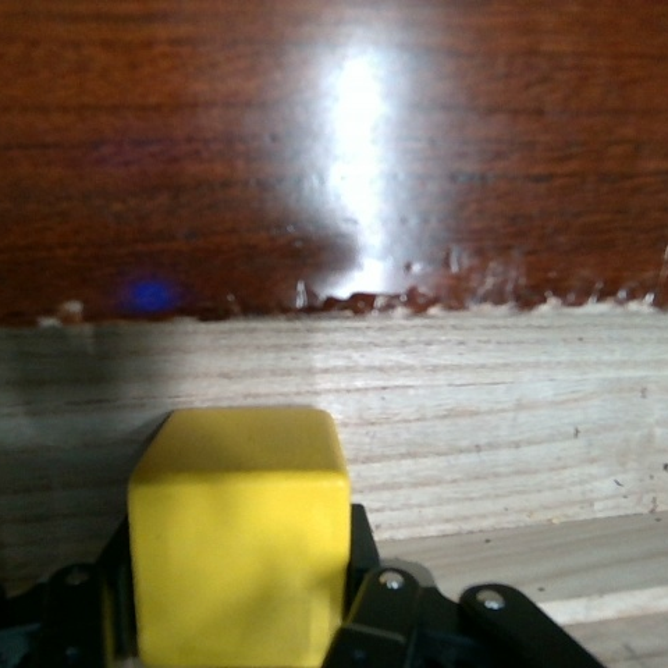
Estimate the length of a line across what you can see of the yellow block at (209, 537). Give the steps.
Physical span ≈ 4.8 cm
Edge pixels: (131, 537), (348, 537)
Span in pixels = 348 - 131 = 217 px
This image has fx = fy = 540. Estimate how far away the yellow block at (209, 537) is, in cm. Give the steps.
Depth = focal length * physical span / span in pixels = 540 * 4.8 / 217 = 11.9 cm
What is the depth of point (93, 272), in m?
0.072
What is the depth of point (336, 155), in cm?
7.5
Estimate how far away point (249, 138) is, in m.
0.073
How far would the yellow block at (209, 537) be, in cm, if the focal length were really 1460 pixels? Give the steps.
Depth = focal length * physical span / span in pixels = 1460 * 4.8 / 217 = 32.3 cm
